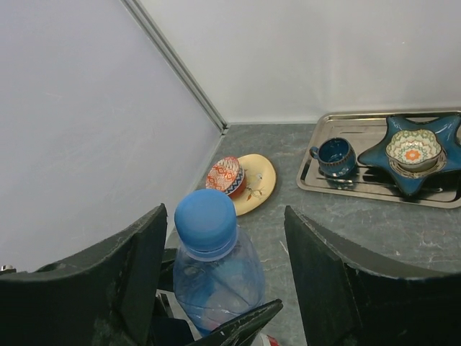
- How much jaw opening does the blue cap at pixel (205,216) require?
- 3.1 centimetres
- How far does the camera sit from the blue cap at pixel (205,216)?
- 14.4 centimetres
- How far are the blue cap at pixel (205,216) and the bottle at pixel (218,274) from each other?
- 5.3 centimetres
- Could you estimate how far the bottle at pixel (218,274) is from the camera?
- 17.7 centimetres
